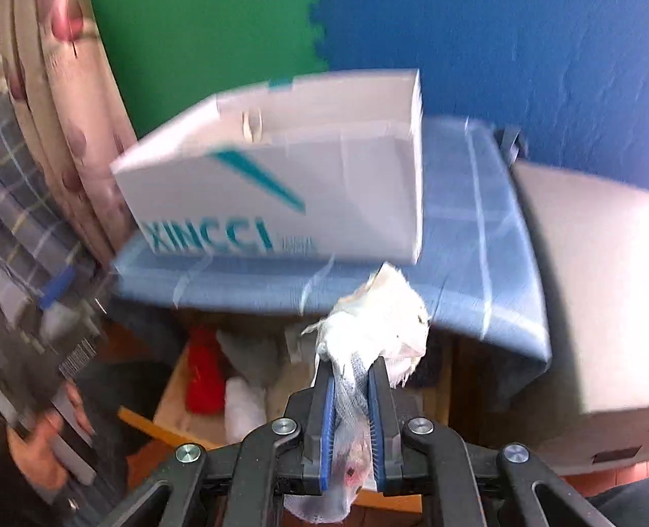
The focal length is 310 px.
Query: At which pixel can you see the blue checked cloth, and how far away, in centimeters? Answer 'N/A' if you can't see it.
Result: (481, 245), 24.4 centimeters
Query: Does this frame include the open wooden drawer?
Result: yep
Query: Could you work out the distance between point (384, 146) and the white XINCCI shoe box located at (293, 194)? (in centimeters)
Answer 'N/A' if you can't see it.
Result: about 7.5 centimeters
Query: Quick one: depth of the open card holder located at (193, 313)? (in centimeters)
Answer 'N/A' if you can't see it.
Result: N/A
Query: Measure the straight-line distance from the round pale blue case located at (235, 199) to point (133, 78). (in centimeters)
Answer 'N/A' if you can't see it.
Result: N/A
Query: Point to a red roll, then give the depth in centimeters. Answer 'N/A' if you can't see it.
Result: (204, 377), 40.5 centimeters
